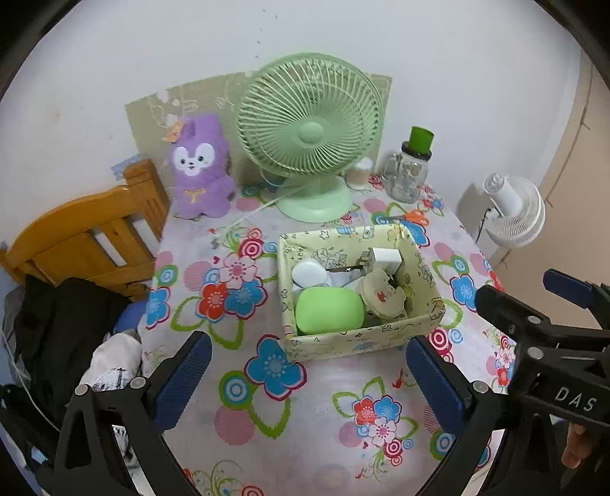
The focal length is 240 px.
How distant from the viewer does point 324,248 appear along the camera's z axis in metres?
0.340

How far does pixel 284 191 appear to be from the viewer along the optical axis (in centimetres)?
50.8

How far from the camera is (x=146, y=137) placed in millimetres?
373

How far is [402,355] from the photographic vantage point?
316 mm

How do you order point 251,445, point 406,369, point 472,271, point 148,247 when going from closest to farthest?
1. point 251,445
2. point 406,369
3. point 472,271
4. point 148,247

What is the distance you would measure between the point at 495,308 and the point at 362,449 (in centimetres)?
26.4

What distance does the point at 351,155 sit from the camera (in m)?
0.329

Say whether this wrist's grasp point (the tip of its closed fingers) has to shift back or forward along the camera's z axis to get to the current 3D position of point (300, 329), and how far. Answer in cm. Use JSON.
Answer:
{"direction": "forward", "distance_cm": 16.4}

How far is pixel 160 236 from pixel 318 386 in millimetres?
540

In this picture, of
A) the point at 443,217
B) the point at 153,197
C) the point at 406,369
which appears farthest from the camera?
the point at 443,217

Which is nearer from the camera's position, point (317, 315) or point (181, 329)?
point (317, 315)

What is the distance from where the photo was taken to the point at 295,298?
0.350m

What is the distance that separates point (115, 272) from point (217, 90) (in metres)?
0.667

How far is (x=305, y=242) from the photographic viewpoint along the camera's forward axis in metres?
0.330

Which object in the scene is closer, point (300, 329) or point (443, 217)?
point (300, 329)

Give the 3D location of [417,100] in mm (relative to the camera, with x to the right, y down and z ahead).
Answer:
(283, -428, 441)

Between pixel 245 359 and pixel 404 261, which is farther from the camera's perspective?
pixel 404 261

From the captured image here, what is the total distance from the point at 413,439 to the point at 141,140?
75.6 centimetres

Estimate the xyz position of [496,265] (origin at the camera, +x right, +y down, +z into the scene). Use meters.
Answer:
(1.227, -0.005, 1.156)

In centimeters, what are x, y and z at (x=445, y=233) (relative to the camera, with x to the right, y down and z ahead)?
(32.2, -7.6, 47.5)

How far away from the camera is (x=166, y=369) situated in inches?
2.91

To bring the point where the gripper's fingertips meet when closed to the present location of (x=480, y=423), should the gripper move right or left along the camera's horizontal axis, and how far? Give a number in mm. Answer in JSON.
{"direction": "right", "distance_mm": 52}

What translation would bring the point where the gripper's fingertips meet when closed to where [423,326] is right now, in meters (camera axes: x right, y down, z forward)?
(0.142, 0.038, 0.124)

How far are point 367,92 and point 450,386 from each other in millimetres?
333

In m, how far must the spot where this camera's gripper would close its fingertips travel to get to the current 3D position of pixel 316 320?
0.174

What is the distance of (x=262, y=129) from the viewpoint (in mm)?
277

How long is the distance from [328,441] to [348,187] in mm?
541
